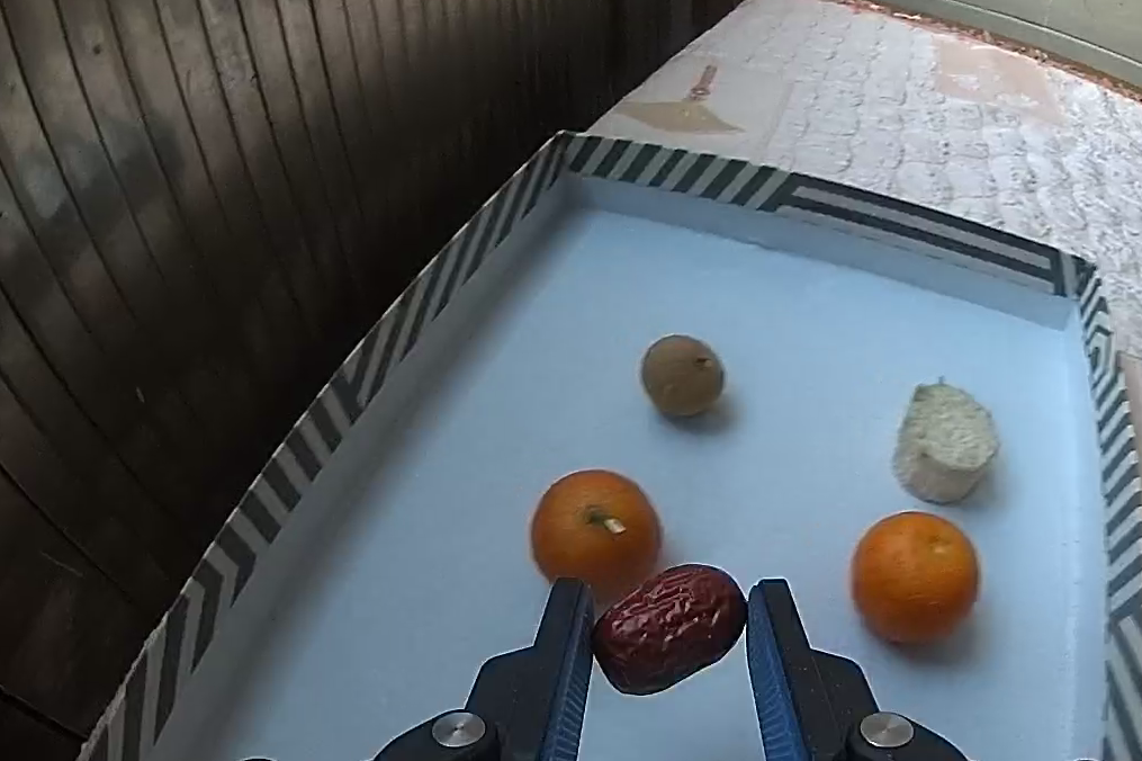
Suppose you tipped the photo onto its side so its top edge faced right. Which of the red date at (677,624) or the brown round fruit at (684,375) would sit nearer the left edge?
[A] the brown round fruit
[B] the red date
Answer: [B]
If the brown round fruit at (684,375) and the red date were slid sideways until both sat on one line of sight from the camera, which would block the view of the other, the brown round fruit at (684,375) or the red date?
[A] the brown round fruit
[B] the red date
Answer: [B]
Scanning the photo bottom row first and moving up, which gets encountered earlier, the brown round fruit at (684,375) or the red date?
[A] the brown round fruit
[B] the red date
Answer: [B]
